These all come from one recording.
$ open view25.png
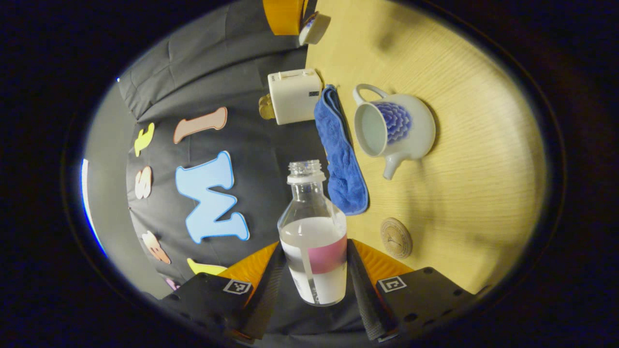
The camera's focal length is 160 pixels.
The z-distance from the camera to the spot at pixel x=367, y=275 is 73 millimetres.
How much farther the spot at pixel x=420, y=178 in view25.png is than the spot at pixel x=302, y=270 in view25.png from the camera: 55 millimetres.
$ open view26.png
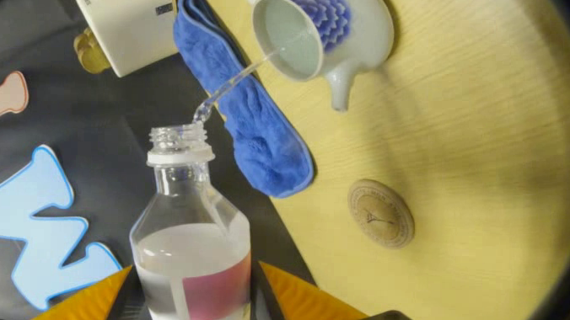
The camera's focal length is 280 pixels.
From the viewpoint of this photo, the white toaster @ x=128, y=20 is 313 millimetres away.
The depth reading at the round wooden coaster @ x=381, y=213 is 288 millimetres.
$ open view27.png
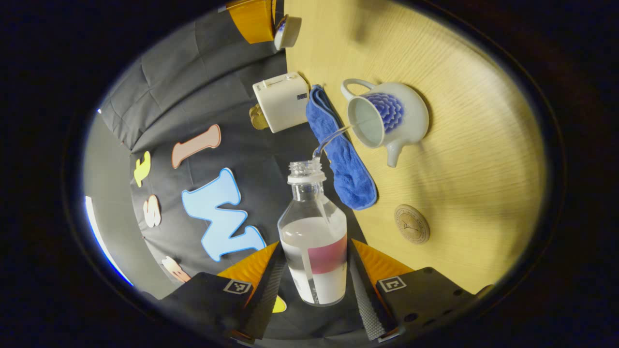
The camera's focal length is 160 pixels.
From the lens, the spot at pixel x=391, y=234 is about 326 millimetres away.
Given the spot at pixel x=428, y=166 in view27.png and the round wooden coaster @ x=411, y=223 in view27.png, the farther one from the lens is the round wooden coaster @ x=411, y=223 in view27.png.
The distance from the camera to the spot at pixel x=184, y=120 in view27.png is 511 millimetres.
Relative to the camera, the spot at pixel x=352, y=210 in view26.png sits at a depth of 339 millimetres.
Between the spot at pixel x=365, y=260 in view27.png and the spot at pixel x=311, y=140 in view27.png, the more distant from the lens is the spot at pixel x=311, y=140 in view27.png.
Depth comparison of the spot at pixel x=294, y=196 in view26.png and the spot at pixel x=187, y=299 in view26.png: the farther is the spot at pixel x=294, y=196 in view26.png.
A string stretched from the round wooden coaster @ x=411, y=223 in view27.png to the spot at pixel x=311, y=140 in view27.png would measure 443 millimetres.
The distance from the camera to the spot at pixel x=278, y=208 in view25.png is 493 millimetres.
